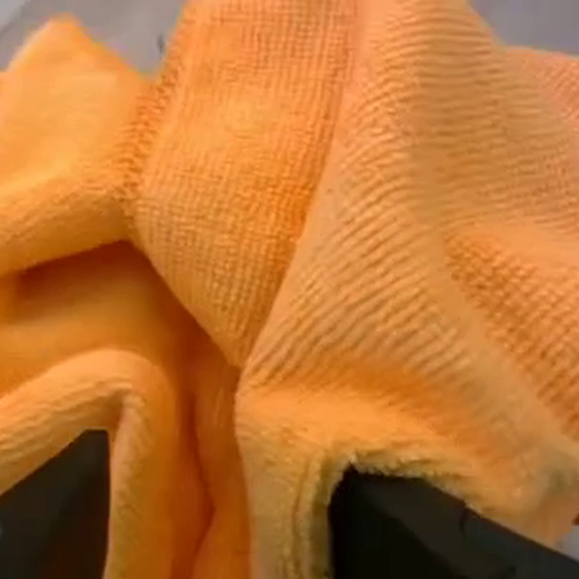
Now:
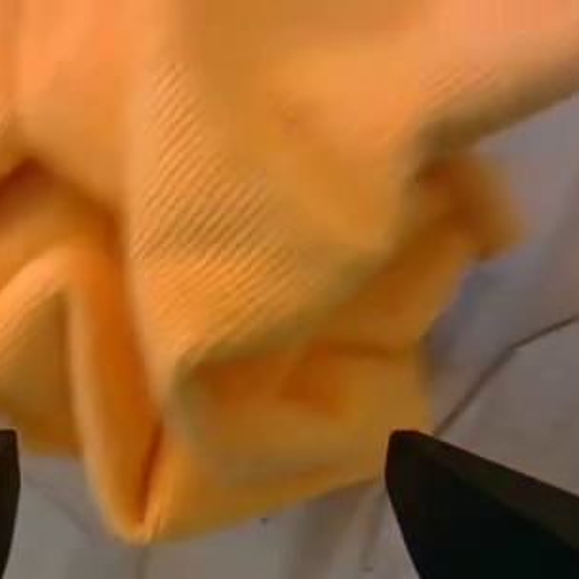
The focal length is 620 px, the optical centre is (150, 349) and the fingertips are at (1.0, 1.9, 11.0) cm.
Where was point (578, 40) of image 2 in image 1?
out of view
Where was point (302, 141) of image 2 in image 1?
[491, 310]
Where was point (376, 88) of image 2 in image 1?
out of view
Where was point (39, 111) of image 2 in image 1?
[160, 194]
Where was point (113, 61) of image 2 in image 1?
[275, 166]
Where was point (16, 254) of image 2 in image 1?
[60, 339]
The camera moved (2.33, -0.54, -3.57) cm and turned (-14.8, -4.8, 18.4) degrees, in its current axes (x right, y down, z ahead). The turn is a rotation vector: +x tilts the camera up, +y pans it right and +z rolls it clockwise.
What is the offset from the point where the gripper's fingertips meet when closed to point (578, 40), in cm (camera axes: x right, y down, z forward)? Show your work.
Match in image 1: out of view, so can't triangulate
Depth by eye ≈ 10.8 cm
Right of the camera ≈ 7.6 cm
Down from the camera ≈ -5.5 cm
From the fingertips = (right, down, depth) − fingertips = (7.6, -5.5, 10.8) − (1.0, 1.9, 11.0) = (6.6, -7.4, -0.2) cm
Between the fingers? no
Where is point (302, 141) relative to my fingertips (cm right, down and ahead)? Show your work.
Match in image 1: (491, 310)
Lens distortion: small
With the camera's turn undone = (491, 310) rotated by (14.8, 4.8, -18.4) degrees = (530, 6)
Shift in x = 530 − 302 = 228 px
Pixels from centre = 530 − 150 = 380 px
Depth = (focal length × move right − pixels from centre × move ahead) ÷ shift = (620 × 2.33 − 380 × (-3.57)) ÷ 228 = (1444.6 − (-1356.6)) ÷ 228 = 2801.2 ÷ 228 = 12.3 cm
Right of the camera = (x − centre x) × depth ÷ focal length = (302 − 150) × 12.3 ÷ 620 = 3.0 cm
Down from the camera = (y − centre y) × depth ÷ focal length = (141 − 349) × 12.3 ÷ 620 = -4.1 cm
From the fingertips = (right, down, depth) − fingertips = (3.0, -4.1, 12.3) − (1.0, 1.9, 11.0) = (2.0, -6.0, 1.3) cm
Between the fingers? no
